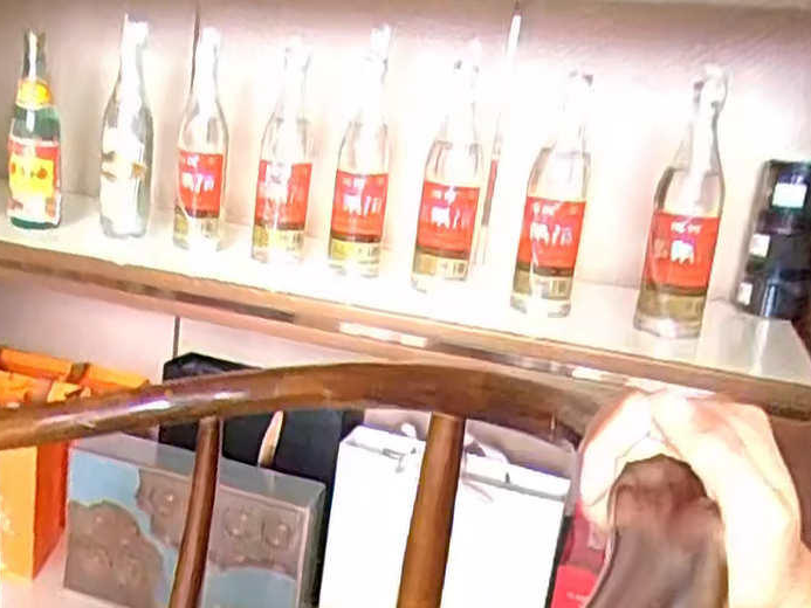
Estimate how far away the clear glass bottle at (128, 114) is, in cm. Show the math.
Edge pixels: (131, 16), (124, 237)
Physical span ≈ 29.1 cm
Apparent span = sqrt((131 - 124)^2 + (237 - 16)^2) = 221 px
Focal length ≈ 900 px
Depth = focal length * physical span / apparent span = 900 * 29.1 / 221 = 118.5 cm
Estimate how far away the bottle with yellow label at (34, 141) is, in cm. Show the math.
Edge pixels: (34, 31), (34, 228)
Physical span ≈ 26.6 cm
Apparent span = 228 - 31 = 197 px
Depth = focal length * physical span / apparent span = 900 * 26.6 / 197 = 121.5 cm
